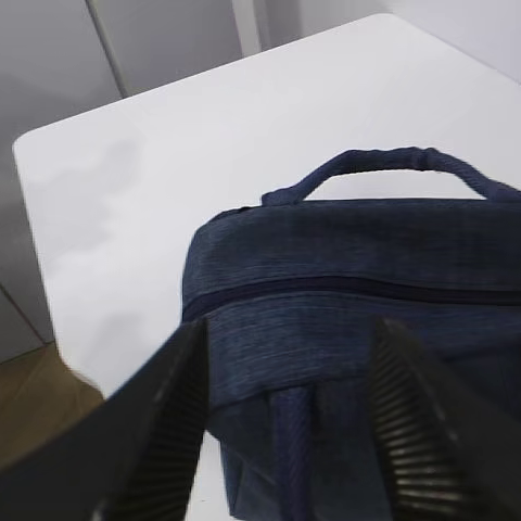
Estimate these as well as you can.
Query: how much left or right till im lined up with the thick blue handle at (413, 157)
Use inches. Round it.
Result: It comes to 3 in to the right.
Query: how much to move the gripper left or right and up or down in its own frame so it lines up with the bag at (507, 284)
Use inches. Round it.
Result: It's 4 in to the right and 2 in down.
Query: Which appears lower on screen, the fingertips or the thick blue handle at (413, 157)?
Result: In the shot, the fingertips appear lower than the thick blue handle at (413, 157).
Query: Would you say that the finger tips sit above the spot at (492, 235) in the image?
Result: No.
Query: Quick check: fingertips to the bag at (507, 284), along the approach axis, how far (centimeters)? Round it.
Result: Approximately 12 cm.
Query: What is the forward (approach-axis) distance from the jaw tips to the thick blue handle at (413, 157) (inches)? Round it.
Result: 9 in forward.
